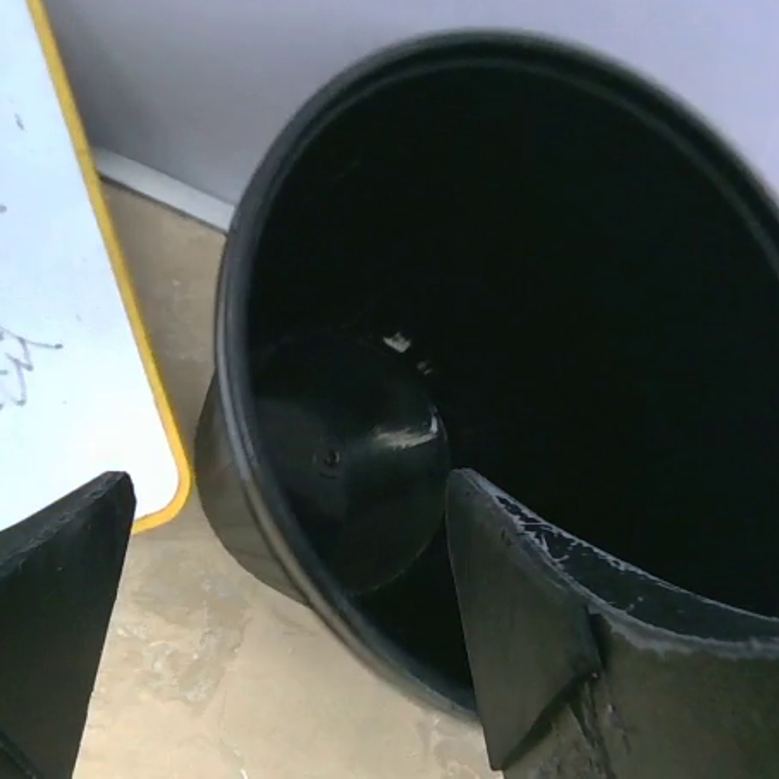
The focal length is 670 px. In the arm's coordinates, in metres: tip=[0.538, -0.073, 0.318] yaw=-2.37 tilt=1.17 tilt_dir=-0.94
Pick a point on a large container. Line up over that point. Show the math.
Large container: at (506, 267)
Spot straight below the gripper: (265, 496)
Error right in the picture: about 0.152 m
Error up in the picture: about 0.139 m
Picture right, in the arm's axes = (cos(yaw), sin(yaw)) = (cos(-2.37), sin(-2.37)) = (-0.717, -0.697)
Picture up, in the arm's axes = (-sin(yaw), cos(yaw)) = (0.697, -0.717)
Move = error right * picture right + error up * picture up = 0.152 * (-0.717, -0.697) + 0.139 * (0.697, -0.717) = (-0.012, -0.206) m
Target = tip + move = (0.538, -0.073) + (-0.012, -0.206) = (0.526, -0.279) m
Length of the move = sqrt((-0.012)^2 + (-0.206)^2) = 0.206 m
Lined up before moving (within 0.02 m)? 0.206 >= 0.02, so no
